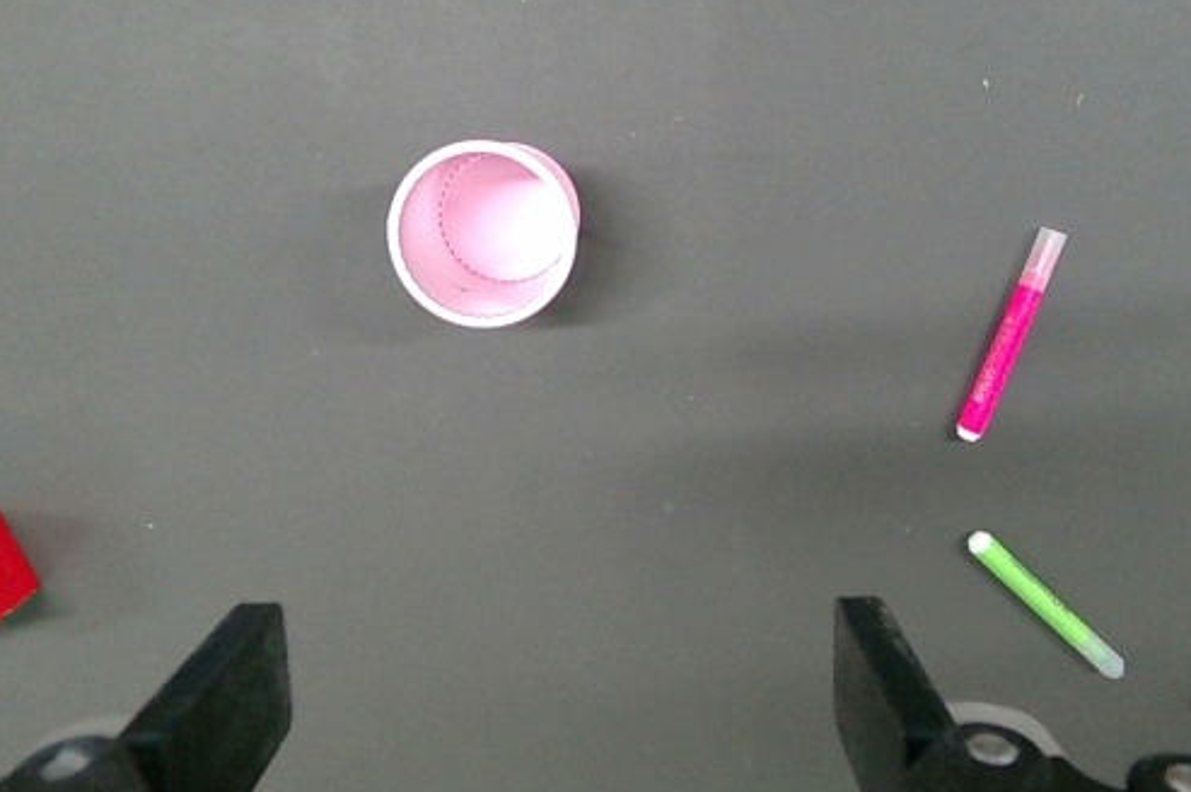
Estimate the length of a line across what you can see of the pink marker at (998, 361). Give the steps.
True size: about 13.0 cm
Edge pixels: (966, 437), (1055, 233)
Size in the image = sqrt((1055 - 966)^2 + (437 - 233)^2) = 223 px
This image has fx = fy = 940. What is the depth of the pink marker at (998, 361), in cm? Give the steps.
Depth = focal length * true size / size in the image = 940 * 13.0 / 223 = 54.8 cm
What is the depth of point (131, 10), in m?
0.52
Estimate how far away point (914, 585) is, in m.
0.58
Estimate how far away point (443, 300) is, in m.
0.46
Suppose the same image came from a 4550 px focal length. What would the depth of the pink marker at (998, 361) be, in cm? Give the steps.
Depth = focal length * true size / size in the image = 4550 * 13.0 / 223 = 265.2 cm
